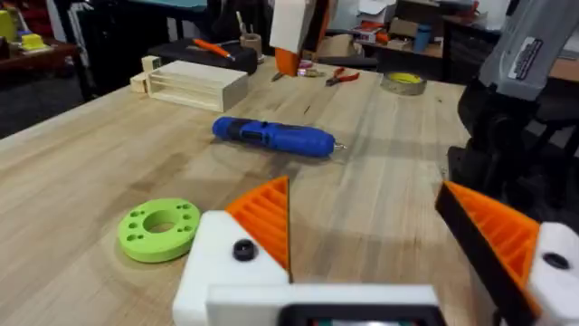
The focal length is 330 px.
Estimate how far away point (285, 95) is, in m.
0.76
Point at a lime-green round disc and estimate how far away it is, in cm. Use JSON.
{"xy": [157, 226], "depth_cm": 38.5}
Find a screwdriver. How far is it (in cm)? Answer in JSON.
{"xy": [304, 140], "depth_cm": 51.0}
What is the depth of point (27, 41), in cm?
133.3
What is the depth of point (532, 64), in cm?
36.2
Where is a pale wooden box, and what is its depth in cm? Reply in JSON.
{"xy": [202, 86], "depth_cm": 66.7}
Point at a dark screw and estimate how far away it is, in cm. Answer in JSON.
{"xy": [244, 247], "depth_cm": 13.1}
